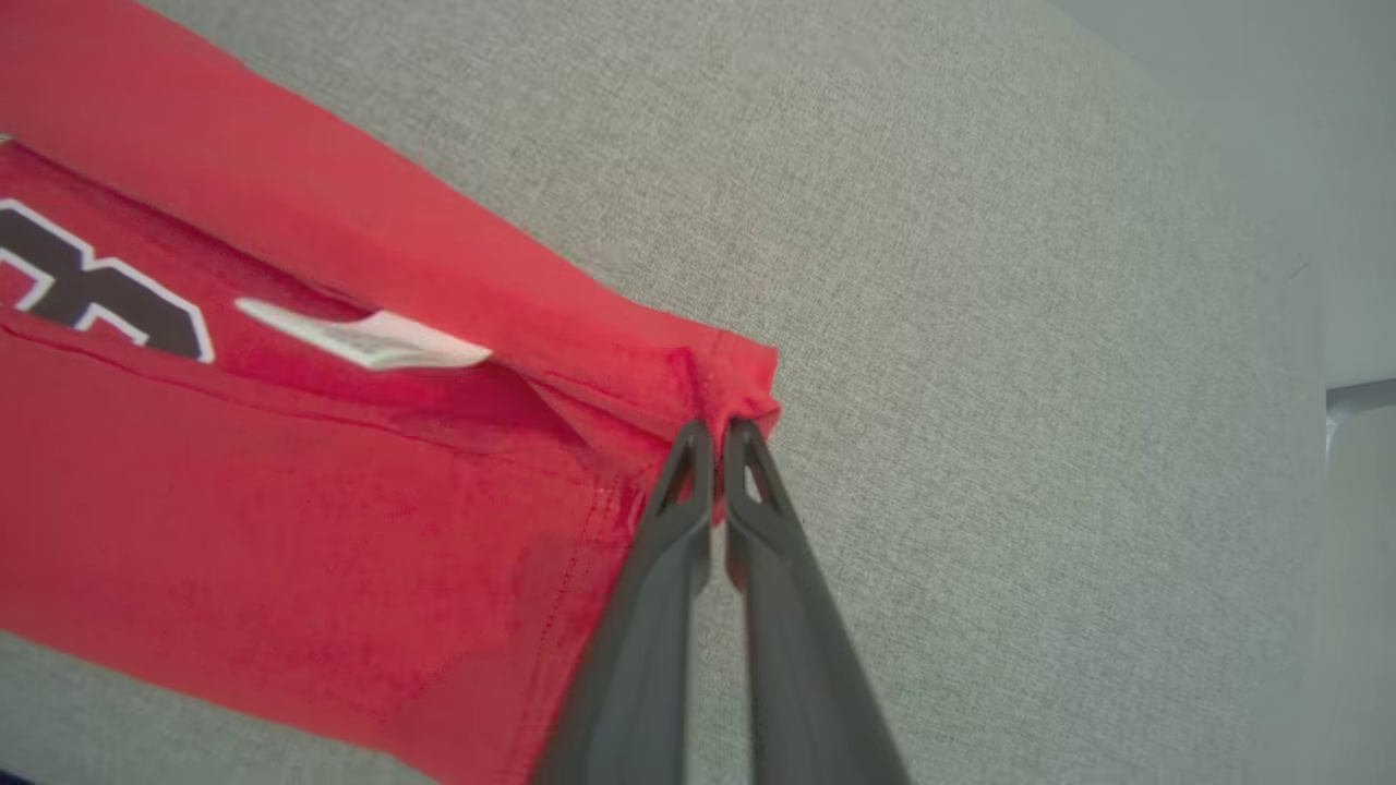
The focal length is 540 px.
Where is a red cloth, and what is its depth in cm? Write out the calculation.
Pixel: (317, 535)
Endpoints: (134, 674), (411, 165)
Size in pixels = sqrt((411 - 134)^2 + (674 - 165)^2) = 579 px
Physical size ≈ 16.1 cm
Depth = focal length * physical size / size in pixels = 540 * 16.1 / 579 = 15.0 cm
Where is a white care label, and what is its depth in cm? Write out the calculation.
Pixel: (385, 341)
Endpoints: (278, 331), (489, 351)
Size in pixels = sqrt((489 - 278)^2 + (351 - 331)^2) = 212 px
Physical size ≈ 6.0 cm
Depth = focal length * physical size / size in pixels = 540 * 6.0 / 212 = 15.3 cm
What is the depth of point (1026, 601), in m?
0.197
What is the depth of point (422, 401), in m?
0.157
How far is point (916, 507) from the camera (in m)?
0.190
